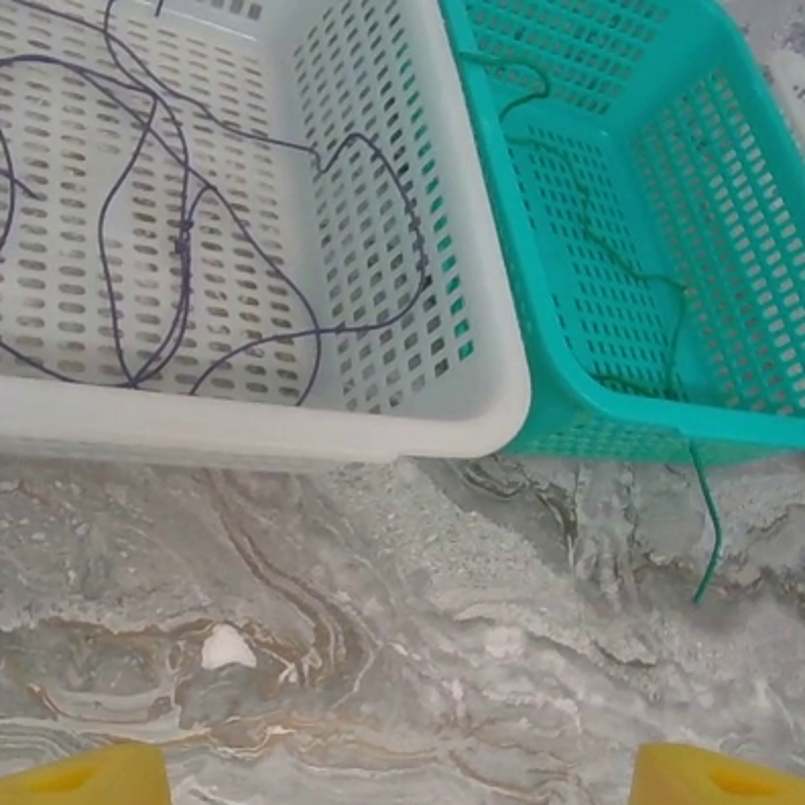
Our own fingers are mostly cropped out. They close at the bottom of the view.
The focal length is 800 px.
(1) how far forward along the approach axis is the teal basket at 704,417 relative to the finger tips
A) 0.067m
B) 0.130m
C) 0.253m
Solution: C
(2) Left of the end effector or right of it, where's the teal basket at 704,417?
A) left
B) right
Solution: B
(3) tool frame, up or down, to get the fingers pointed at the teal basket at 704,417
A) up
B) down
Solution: B
